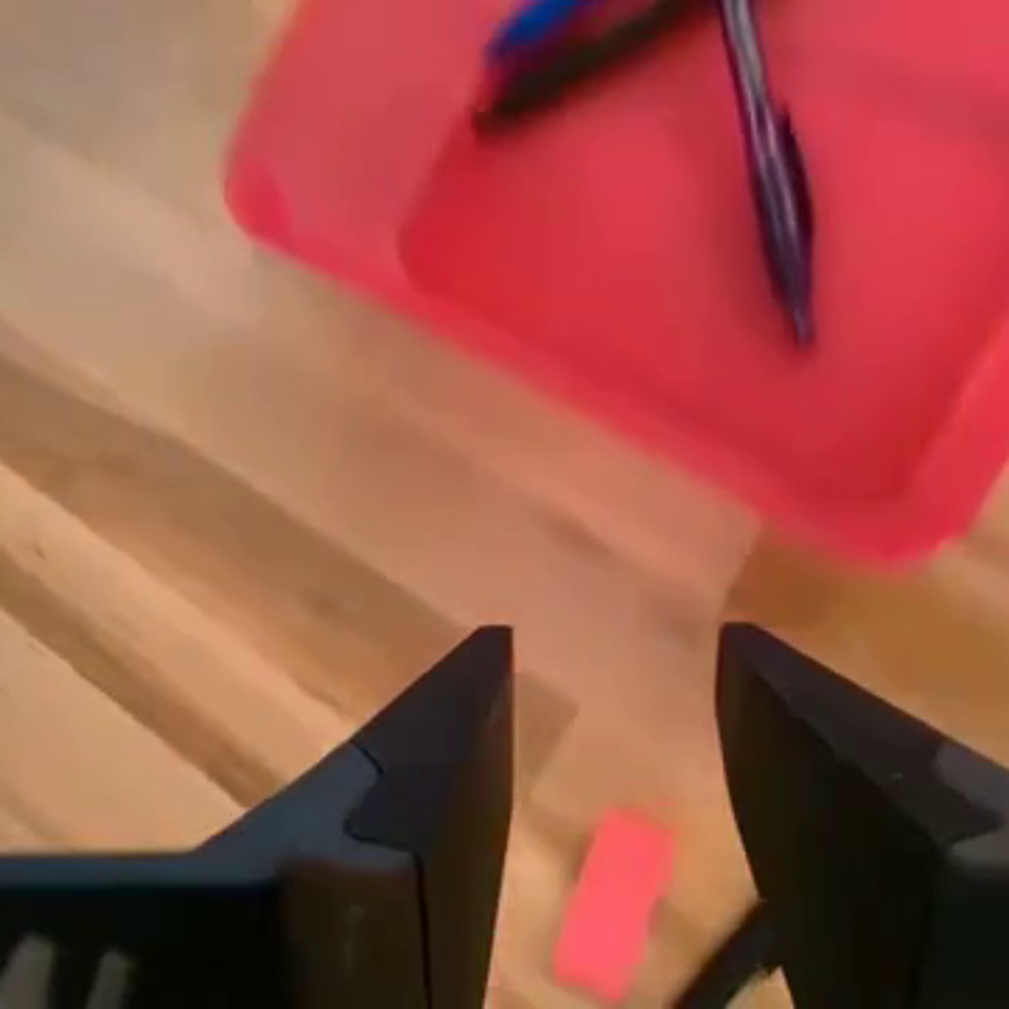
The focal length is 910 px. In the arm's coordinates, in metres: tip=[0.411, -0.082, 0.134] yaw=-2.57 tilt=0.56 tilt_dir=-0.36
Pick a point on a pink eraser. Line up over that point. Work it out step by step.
Pink eraser: pixel (623, 878)
Going straight down, the gripper lands at: (766, 618)
Error right in the image: about -0.038 m
Error up in the image: about -0.071 m
Image right, in the arm's axes = (cos(yaw), sin(yaw)) = (cos(-2.57), sin(-2.57)) = (-0.841, -0.541)
Image up, in the arm's axes = (-sin(yaw), cos(yaw)) = (0.541, -0.841)
Move = error right * image right + error up * image up = -0.038 * (-0.841, -0.541) + (-0.071) * (0.541, -0.841) = (-0.006, 0.080) m
New position = tip + move = (0.411, -0.082) + (-0.006, 0.080) = (0.405, -0.002) m
Distance to move = sqrt((-0.006)^2 + 0.080^2) = 0.080 m
Lined up before moving (within 0.02 m)? 0.080 >= 0.02, so no
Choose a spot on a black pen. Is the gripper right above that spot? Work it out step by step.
Black pen: pixel (774, 152)
Going straight down, the gripper lands at: (766, 618)
Error right in the image: about 0.007 m
Error up in the image: about 0.119 m
Image right, in the arm's axes = (cos(yaw), sin(yaw)) = (cos(-2.57), sin(-2.57)) = (-0.841, -0.541)
Image up, in the arm's axes = (-sin(yaw), cos(yaw)) = (0.541, -0.841)
Move = error right * image right + error up * image up = 0.007 * (-0.841, -0.541) + 0.119 * (0.541, -0.841) = (0.058, -0.104) m
New position = tip + move = (0.411, -0.082) + (0.058, -0.104) = (0.469, -0.186) m
Distance to move = sqrt(0.058^2 + (-0.104)^2) = 0.119 m
Lined up (within 0.02 m)? 0.119 >= 0.02, so no
